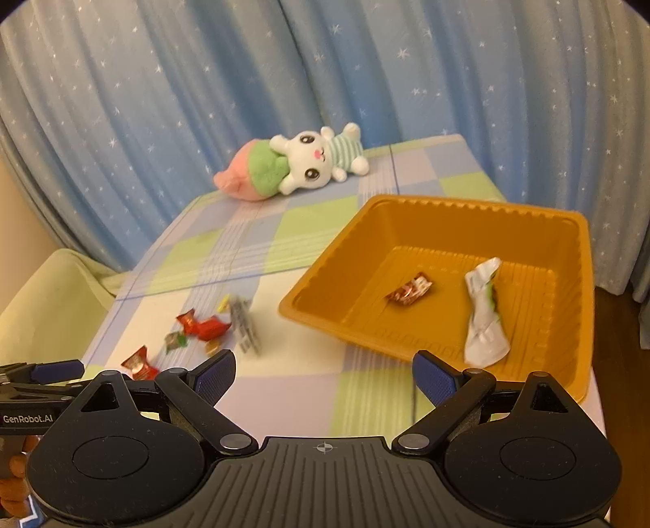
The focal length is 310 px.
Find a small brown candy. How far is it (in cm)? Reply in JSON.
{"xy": [410, 289], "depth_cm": 31.8}
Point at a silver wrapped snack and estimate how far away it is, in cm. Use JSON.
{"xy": [486, 321], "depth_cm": 24.7}
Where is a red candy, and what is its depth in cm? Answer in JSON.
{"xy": [140, 364], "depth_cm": 36.7}
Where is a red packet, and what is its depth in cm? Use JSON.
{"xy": [209, 328], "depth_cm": 37.3}
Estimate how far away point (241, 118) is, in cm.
77.9
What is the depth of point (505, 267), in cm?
30.9
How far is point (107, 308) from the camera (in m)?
1.245
